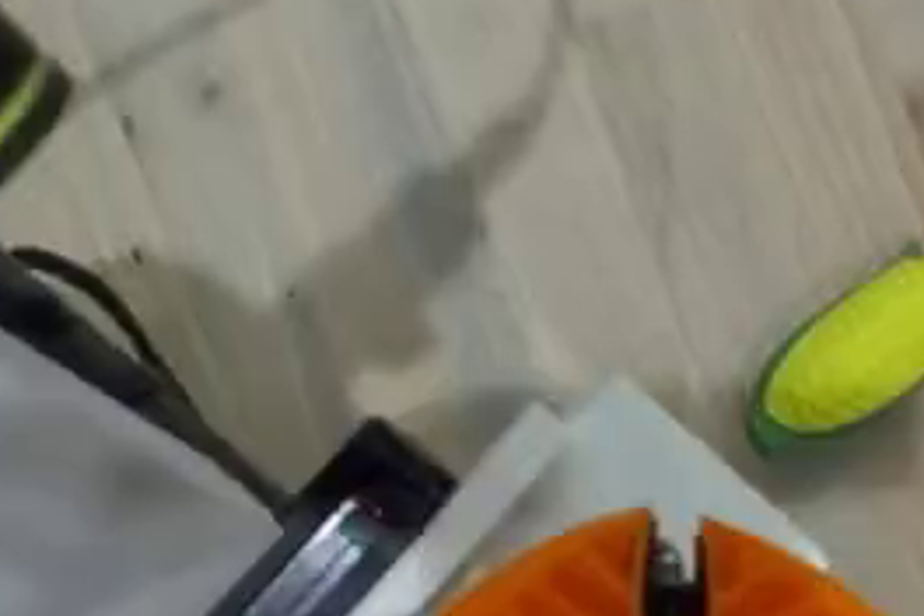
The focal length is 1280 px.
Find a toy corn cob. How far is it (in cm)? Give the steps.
Position in the image: (855, 358)
Endpoints: (841, 300), (905, 396)
Apparent span = √((905 − 841)² + (396 − 300)²) = 115 px
True span ≈ 3.4 cm
Depth = focal length × true span / apparent span = 1280 × 3.4 / 115 = 37.8 cm
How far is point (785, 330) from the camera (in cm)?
39.8
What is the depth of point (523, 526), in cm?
21.4
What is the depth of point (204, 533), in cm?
19.1
